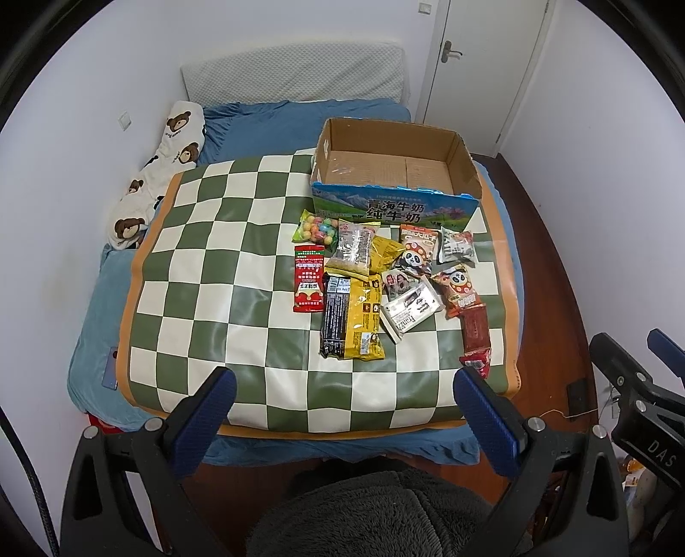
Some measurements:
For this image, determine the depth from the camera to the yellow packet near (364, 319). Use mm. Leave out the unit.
456

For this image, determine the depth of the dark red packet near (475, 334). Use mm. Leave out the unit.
458

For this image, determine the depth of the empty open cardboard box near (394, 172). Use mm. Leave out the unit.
595

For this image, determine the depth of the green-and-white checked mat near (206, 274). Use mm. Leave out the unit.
497

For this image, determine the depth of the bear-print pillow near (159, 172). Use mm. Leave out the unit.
999

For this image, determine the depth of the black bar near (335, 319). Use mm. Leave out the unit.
457

